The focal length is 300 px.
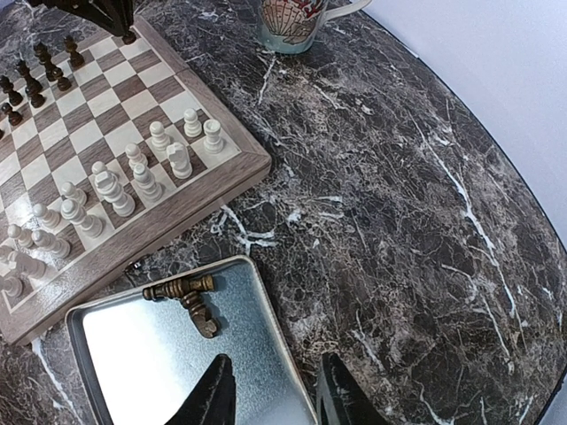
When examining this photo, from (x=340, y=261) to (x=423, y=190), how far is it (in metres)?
0.130

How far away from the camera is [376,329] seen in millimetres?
243

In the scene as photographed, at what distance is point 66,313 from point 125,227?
3.69 inches

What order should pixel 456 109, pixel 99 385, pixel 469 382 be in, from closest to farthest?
pixel 99 385 < pixel 469 382 < pixel 456 109

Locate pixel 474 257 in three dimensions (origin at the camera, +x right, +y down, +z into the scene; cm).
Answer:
(21.8, 4.8, 28.2)

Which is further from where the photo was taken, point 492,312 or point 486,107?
point 486,107

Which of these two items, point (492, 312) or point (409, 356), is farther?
point (492, 312)

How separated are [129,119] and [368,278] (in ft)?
0.872

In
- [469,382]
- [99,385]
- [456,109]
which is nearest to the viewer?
[99,385]

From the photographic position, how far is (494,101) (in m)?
0.350

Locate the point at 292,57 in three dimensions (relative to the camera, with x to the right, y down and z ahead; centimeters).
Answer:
(2.2, -19.7, 35.0)

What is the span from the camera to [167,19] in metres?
0.356

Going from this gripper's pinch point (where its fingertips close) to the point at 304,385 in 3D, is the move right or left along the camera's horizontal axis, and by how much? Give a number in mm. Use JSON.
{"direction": "right", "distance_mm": 23}

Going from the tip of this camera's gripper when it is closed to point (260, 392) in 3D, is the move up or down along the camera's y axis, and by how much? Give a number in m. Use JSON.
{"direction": "down", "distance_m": 0.090}

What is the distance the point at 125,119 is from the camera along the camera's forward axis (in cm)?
25.6

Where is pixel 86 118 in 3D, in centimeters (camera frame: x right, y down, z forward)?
(-18.7, -9.4, 25.1)

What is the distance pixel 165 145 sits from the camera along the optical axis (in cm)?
24.7

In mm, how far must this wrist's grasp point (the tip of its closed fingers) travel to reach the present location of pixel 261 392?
150

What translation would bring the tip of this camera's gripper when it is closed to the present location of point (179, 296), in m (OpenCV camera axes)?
(-0.074, 0.012, 0.125)

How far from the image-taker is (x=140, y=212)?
22.7 cm

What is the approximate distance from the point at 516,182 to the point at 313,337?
1.168 ft

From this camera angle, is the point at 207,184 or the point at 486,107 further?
the point at 486,107

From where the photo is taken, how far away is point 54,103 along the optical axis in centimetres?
25.2

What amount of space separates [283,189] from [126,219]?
0.465 feet

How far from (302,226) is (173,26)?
32.8cm

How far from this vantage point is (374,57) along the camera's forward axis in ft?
1.230

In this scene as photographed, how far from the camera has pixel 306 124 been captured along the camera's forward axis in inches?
12.24
